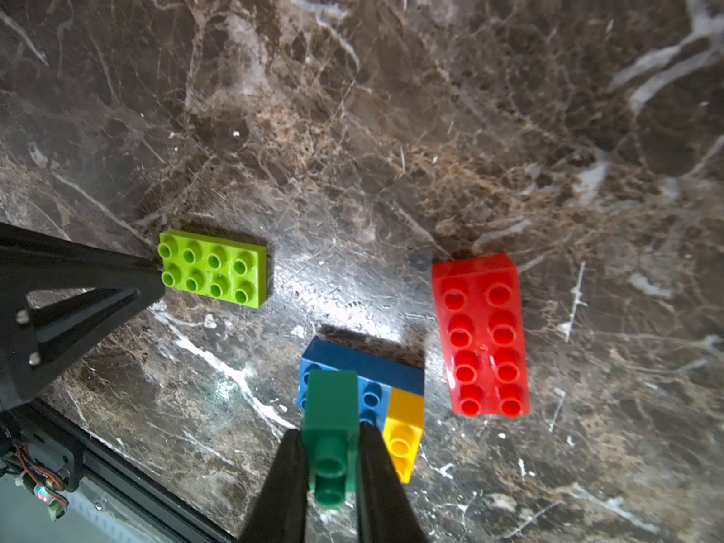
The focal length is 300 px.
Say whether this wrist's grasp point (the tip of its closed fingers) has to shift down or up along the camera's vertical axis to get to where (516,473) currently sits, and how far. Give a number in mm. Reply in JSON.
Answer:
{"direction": "down", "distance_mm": 52}

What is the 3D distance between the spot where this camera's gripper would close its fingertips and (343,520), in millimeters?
171

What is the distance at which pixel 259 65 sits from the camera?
0.136 meters

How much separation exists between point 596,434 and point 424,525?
0.117 m

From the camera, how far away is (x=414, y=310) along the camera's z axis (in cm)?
15.8

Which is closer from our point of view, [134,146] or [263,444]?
[134,146]

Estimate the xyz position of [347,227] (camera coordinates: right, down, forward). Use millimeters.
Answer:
(-8, -20, 151)

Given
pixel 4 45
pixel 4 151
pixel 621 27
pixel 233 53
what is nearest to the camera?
pixel 621 27

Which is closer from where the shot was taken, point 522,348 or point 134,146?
point 522,348

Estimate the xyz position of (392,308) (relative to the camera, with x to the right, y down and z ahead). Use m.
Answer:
(0.015, 0.018, 0.160)

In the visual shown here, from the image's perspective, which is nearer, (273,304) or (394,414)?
(394,414)

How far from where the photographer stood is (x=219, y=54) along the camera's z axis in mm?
137

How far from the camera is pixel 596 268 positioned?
0.136 meters

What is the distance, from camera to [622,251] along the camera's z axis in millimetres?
132

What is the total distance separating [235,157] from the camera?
0.496 feet

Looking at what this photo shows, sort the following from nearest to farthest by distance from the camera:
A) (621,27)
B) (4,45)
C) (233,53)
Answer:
(621,27) < (233,53) < (4,45)

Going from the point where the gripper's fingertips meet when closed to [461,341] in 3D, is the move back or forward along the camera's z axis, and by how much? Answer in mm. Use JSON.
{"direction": "forward", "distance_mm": 38}

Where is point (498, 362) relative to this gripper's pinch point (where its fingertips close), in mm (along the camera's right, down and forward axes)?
(65, -16, 37)

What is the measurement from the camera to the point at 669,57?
0.365 ft

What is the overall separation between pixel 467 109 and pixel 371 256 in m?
0.070

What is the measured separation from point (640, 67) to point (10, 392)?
273 mm

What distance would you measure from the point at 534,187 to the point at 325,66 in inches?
3.90

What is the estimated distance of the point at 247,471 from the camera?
0.748 feet

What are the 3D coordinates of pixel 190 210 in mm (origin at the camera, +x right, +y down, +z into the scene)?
(-99, -33, 166)

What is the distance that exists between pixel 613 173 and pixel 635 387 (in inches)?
3.53

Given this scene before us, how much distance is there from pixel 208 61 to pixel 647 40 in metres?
0.172

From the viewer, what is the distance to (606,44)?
11.3 cm
